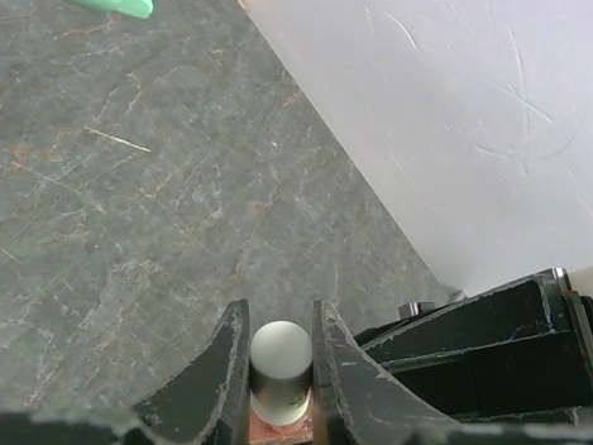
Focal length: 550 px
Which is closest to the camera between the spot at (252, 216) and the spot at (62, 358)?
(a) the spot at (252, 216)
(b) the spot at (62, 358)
b
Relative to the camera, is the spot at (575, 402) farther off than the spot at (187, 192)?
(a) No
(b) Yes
a
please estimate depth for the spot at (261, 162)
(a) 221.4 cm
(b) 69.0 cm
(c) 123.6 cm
b
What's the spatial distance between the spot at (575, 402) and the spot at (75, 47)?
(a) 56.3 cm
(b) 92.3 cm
a
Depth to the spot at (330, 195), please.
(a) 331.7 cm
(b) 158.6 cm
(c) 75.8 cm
c
